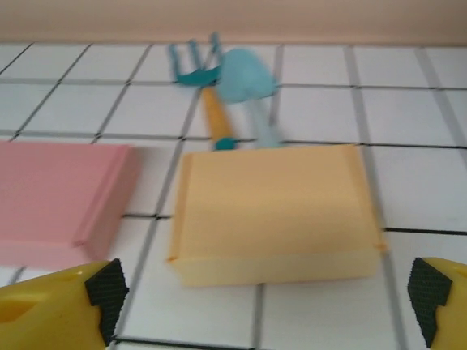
The distance from the fingertips to the pink paper box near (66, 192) is 0.231 metres.
